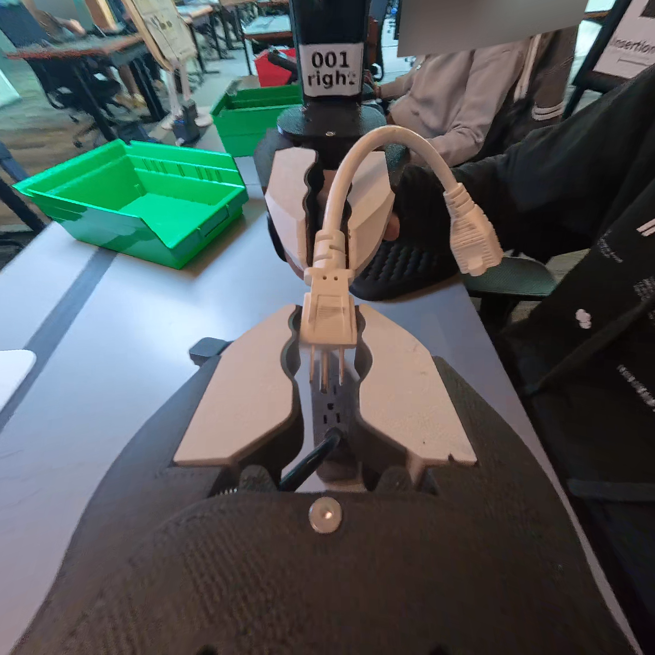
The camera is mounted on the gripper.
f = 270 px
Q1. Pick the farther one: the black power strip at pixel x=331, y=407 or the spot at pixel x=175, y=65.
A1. The spot at pixel x=175, y=65

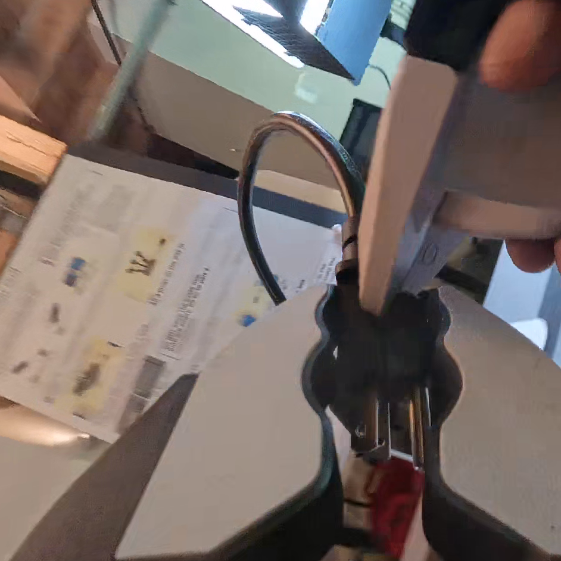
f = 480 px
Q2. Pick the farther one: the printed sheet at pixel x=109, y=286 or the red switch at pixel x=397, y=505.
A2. The red switch

